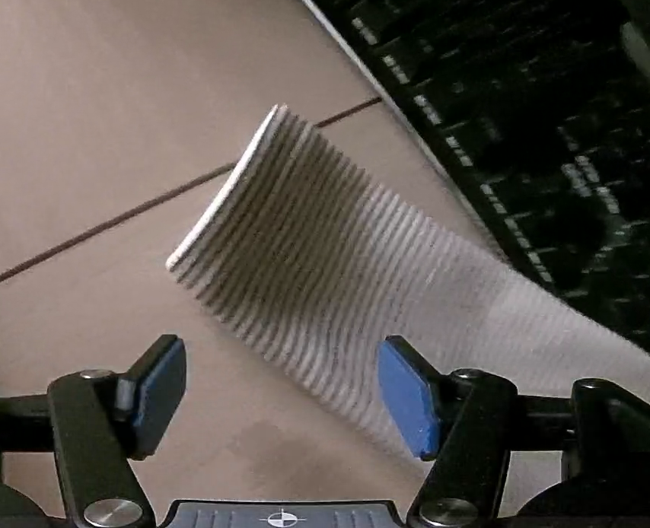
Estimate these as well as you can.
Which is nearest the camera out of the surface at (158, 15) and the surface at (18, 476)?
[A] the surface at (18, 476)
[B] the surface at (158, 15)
A
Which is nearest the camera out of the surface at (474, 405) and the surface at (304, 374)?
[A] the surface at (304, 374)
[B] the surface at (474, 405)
B
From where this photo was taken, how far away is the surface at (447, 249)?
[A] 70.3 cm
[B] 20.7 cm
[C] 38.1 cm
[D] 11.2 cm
B
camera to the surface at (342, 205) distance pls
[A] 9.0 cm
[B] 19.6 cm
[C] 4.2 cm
B
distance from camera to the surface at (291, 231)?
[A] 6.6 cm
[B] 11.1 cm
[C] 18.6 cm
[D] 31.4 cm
C
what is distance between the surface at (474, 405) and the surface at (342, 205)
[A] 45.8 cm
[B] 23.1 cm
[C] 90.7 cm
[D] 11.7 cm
D
